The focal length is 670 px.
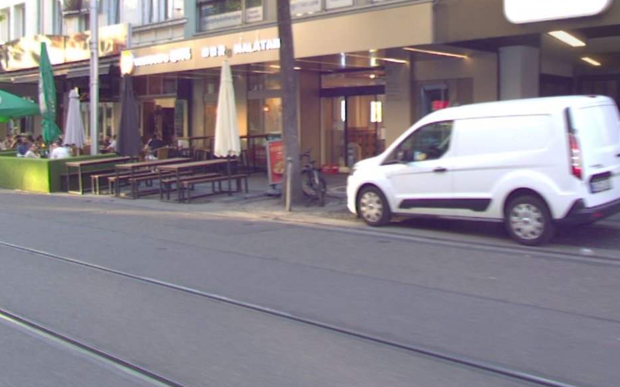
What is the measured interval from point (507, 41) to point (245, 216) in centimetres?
630

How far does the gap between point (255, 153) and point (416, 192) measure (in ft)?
36.4

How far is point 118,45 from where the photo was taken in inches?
825

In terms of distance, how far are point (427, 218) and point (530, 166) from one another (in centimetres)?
179

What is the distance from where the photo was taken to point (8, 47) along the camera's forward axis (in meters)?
26.8

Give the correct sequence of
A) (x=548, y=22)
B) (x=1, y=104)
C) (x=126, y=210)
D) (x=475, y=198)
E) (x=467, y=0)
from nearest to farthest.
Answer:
(x=475, y=198) < (x=548, y=22) < (x=467, y=0) < (x=126, y=210) < (x=1, y=104)

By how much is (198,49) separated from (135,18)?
26.1ft

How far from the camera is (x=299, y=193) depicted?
42.6 feet

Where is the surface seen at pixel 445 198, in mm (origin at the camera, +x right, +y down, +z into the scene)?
(1883, 66, 9165)

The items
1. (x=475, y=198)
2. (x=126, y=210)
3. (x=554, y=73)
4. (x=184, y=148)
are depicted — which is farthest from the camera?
(x=184, y=148)

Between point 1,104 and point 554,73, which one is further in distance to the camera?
point 1,104

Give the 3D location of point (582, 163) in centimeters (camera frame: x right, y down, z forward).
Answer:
(328, -35, 782)

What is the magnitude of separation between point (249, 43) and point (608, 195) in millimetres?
10252

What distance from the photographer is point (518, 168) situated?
8.28 metres

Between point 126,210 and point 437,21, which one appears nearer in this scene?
point 437,21

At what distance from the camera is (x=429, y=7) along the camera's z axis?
12248 mm

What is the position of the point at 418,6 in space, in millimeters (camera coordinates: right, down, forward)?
(2086, -3502, 12463)

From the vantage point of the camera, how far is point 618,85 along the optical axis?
1500 centimetres

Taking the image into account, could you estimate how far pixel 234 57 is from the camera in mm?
16621

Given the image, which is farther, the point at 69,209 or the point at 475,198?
the point at 69,209

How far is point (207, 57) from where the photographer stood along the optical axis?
1748 centimetres

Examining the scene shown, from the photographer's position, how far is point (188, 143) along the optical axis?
22303mm

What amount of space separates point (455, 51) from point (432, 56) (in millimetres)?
635
